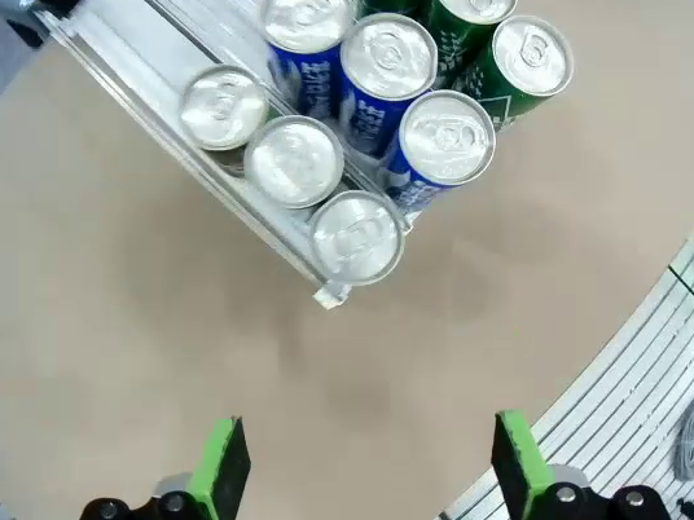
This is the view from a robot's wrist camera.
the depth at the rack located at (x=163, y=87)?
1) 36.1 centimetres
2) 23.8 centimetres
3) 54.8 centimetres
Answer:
1) 36.1 centimetres
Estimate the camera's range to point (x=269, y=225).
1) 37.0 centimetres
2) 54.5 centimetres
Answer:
1) 37.0 centimetres
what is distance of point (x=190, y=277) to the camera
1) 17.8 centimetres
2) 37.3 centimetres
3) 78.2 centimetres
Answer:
2) 37.3 centimetres
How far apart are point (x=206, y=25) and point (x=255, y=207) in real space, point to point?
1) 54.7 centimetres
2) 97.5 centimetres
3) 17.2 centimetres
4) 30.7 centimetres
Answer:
3) 17.2 centimetres
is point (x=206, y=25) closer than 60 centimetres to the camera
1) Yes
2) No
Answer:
1) Yes
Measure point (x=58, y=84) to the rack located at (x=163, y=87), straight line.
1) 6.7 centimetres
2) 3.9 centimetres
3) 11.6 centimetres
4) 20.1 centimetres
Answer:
3) 11.6 centimetres
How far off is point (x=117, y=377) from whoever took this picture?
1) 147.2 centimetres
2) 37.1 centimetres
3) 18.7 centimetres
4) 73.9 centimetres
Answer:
2) 37.1 centimetres
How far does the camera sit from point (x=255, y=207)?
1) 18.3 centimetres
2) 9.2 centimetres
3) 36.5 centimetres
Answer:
3) 36.5 centimetres
